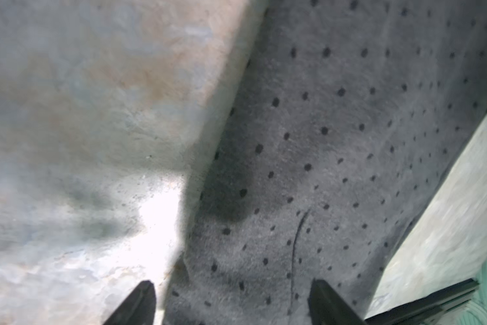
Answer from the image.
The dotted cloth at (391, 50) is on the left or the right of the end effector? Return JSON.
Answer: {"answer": "right"}
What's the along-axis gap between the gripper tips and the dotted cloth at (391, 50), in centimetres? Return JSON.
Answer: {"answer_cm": 7.5}
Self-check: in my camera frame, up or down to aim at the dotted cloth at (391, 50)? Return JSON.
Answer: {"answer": "up"}
